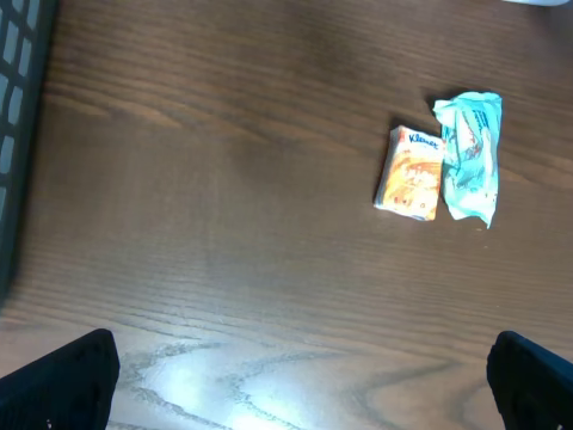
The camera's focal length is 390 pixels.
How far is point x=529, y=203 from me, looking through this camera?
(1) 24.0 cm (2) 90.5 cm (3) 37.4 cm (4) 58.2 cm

3

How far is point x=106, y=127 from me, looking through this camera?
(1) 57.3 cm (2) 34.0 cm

2

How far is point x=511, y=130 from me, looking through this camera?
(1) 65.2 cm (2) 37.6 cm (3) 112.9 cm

2

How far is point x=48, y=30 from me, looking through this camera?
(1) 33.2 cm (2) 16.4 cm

1

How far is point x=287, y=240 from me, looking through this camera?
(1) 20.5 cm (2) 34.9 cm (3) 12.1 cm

2

